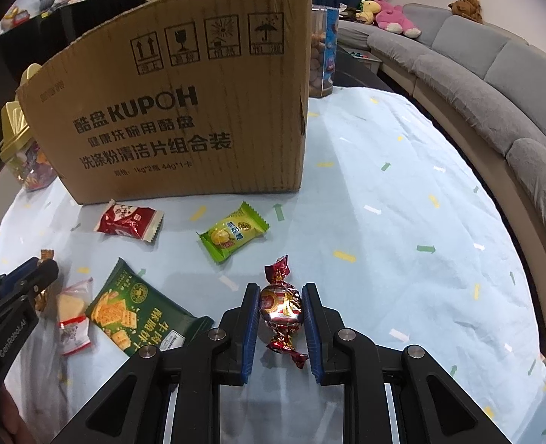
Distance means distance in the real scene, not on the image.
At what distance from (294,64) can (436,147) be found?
225mm

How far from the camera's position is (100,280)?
141mm

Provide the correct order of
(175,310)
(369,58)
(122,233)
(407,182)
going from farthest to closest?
(369,58) → (407,182) → (122,233) → (175,310)

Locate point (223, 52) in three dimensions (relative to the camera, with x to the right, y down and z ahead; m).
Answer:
(-0.025, -0.085, 0.092)

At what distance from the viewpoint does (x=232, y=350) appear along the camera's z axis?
69 millimetres

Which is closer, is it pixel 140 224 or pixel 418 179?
pixel 140 224

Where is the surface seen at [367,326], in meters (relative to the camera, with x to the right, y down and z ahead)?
(0.055, 0.061, 0.118)

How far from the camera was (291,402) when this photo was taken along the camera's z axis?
9.6cm

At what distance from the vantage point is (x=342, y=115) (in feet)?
0.854

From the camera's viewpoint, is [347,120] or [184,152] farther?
[347,120]

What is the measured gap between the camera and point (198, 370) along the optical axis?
2.19 inches

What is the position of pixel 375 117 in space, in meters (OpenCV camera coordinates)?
(0.132, -0.137, 0.261)

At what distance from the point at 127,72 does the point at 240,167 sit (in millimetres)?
102

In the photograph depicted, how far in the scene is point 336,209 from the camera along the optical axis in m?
0.171

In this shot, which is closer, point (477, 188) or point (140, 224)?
point (140, 224)

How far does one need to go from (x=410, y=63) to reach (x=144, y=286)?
1364 mm

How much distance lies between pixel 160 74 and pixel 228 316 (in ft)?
0.416

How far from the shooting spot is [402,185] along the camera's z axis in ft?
0.607

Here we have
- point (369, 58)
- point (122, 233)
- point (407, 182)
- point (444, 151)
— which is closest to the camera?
point (122, 233)

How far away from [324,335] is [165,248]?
0.130 meters

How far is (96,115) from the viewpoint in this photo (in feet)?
0.365

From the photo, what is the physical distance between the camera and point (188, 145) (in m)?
0.141

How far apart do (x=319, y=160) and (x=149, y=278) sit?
0.172 metres
